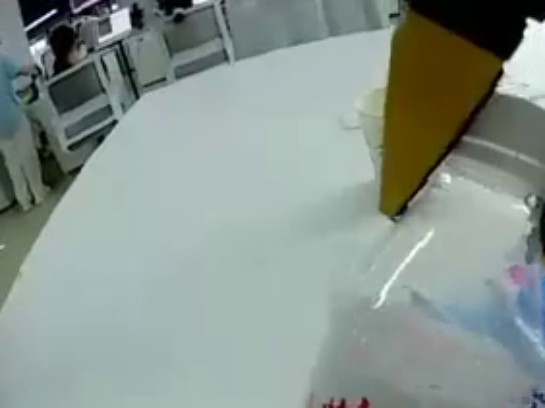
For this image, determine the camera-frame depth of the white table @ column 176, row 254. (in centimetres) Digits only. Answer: 35.8
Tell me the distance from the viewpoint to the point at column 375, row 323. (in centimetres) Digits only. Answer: 7.6
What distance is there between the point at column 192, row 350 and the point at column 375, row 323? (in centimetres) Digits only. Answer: 20.9
